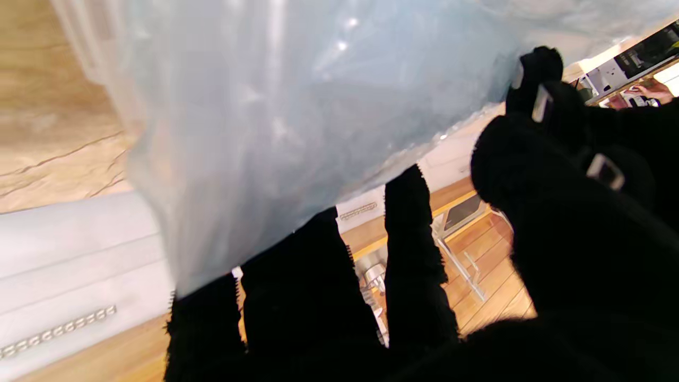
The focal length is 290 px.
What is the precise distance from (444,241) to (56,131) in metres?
0.50

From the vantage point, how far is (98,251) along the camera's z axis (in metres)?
0.26

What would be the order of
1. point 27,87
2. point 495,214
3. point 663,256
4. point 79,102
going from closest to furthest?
point 663,256 → point 27,87 → point 79,102 → point 495,214

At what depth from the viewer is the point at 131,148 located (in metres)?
0.21

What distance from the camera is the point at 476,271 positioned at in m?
0.50

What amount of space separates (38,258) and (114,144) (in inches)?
5.24

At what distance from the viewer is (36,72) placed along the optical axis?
12.9 centimetres

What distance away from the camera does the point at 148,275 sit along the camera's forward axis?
0.904 ft

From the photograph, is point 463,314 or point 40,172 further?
point 463,314

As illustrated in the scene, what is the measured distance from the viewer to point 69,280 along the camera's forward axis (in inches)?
9.55

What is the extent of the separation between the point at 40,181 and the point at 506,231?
71.3 cm

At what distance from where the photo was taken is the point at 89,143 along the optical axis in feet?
0.62

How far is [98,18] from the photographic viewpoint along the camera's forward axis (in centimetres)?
11.7

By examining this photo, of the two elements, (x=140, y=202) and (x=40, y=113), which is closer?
(x=40, y=113)

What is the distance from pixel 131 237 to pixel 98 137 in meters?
0.13

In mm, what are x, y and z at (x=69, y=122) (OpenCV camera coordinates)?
(-155, -39, 165)

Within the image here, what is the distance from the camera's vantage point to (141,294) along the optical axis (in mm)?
268

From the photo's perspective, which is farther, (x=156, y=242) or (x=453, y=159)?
(x=453, y=159)

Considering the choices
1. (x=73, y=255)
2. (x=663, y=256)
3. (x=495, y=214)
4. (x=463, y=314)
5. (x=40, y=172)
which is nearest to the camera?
(x=663, y=256)

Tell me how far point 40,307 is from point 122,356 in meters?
0.07

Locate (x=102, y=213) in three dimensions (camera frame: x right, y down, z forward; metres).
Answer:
(-0.222, 0.022, 0.269)

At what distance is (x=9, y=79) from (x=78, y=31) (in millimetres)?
42

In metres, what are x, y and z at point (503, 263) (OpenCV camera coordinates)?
(0.314, 0.140, 0.552)
